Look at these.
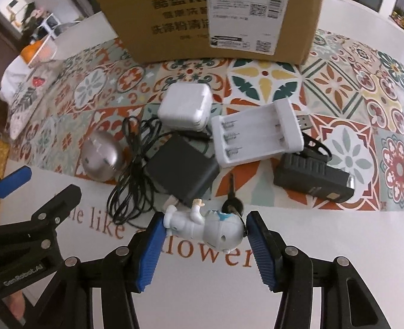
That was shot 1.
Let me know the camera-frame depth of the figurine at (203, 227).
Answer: Around 10.7 cm
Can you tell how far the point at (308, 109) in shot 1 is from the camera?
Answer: Around 16.7 cm
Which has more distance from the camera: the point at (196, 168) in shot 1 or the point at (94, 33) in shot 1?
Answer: The point at (94, 33) in shot 1
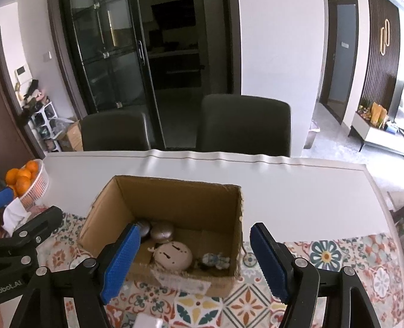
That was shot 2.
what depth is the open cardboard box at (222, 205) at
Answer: Around 30.6 cm
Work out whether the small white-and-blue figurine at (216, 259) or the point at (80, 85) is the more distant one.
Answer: The point at (80, 85)
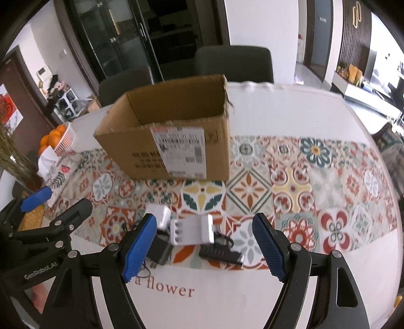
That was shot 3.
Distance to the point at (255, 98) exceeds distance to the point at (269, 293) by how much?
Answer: Around 26.0 cm
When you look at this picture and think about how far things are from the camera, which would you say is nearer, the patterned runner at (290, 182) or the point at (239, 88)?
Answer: The patterned runner at (290, 182)
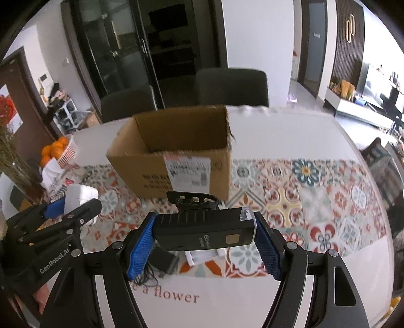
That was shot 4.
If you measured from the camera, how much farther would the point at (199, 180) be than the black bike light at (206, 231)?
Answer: Around 18.4 cm
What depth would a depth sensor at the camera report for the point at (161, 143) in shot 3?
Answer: Around 22.3 cm
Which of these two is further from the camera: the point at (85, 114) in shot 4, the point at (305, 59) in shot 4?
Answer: The point at (305, 59) in shot 4
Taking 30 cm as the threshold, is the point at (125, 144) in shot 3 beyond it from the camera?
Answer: No
